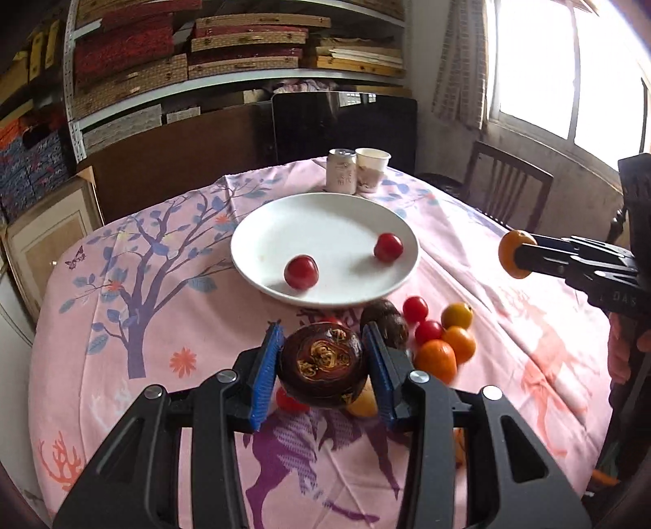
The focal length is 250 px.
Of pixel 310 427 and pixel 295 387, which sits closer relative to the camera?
pixel 295 387

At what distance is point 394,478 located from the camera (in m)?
0.146

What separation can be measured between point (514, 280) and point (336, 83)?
1.463m

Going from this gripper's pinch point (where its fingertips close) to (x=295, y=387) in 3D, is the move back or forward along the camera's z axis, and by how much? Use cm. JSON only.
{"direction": "back", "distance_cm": 3.5}

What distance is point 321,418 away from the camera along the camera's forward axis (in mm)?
191

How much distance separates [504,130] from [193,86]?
1630 mm

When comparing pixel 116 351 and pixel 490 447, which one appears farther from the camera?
pixel 116 351

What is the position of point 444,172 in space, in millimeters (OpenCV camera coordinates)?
(823, -644, 1461)

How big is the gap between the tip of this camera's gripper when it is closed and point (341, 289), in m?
0.170

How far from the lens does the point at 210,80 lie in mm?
788

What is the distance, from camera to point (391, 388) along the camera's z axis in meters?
0.075

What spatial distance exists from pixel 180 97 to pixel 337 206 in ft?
3.565

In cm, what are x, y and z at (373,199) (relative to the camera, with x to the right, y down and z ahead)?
(10.5, -14.1, 49.1)

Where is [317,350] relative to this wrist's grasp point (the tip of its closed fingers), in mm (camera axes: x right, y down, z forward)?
(-2, 1, -27)

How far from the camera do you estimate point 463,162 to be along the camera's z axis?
1.316 m

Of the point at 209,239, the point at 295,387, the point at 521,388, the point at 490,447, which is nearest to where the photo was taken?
the point at 490,447

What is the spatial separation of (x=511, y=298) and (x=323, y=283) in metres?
0.278

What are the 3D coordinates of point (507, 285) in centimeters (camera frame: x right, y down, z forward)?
(28.6, 2.7, 30.9)

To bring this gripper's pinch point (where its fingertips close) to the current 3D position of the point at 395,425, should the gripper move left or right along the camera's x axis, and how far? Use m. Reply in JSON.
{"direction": "right", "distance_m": 0.023}

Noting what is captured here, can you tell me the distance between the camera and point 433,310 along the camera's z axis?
0.284 m

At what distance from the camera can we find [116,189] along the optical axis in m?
0.772

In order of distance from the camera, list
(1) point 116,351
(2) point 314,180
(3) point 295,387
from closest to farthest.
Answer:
(3) point 295,387 → (1) point 116,351 → (2) point 314,180

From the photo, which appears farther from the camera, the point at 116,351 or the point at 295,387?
the point at 116,351

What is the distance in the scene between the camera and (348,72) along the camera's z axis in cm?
108.8

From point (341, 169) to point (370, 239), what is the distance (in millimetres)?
173

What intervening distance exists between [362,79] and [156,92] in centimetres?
111.1

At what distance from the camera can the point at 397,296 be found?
302mm
